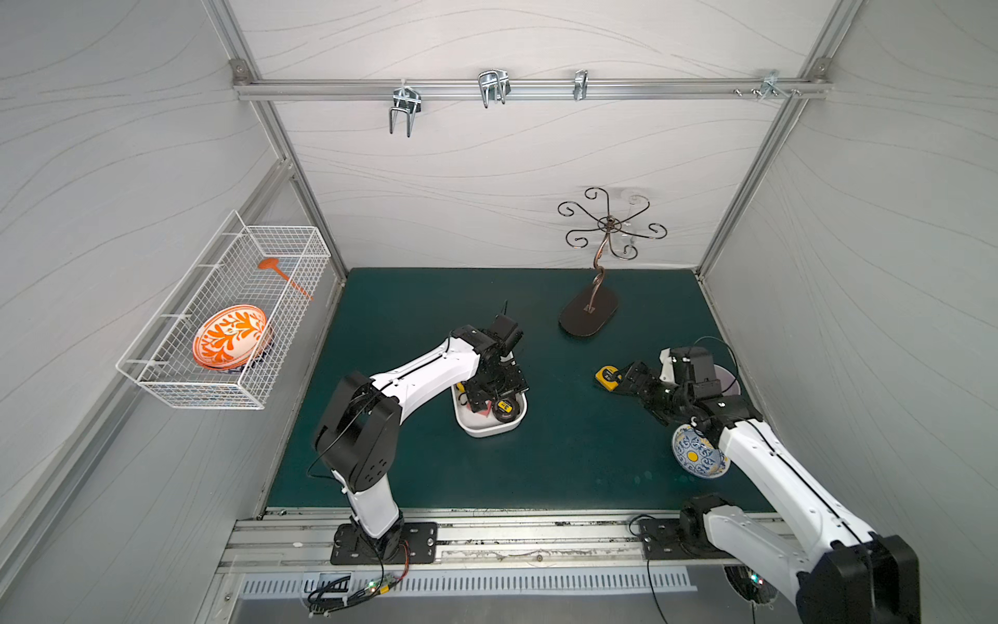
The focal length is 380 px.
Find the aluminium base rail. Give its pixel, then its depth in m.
(258, 542), 0.761 m
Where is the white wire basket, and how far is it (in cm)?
(219, 338), 63.9 cm
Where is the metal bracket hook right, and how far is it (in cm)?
(770, 84), 78.3 cm
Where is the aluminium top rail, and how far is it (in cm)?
(396, 92), 79.7 cm
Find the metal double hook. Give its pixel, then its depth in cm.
(406, 98), 79.6 cm
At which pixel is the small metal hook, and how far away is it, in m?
(580, 85), 0.800 m
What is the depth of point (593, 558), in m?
0.74
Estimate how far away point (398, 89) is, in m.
0.79
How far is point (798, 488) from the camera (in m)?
0.47
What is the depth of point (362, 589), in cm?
68.4
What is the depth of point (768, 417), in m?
0.97
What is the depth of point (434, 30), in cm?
76.1
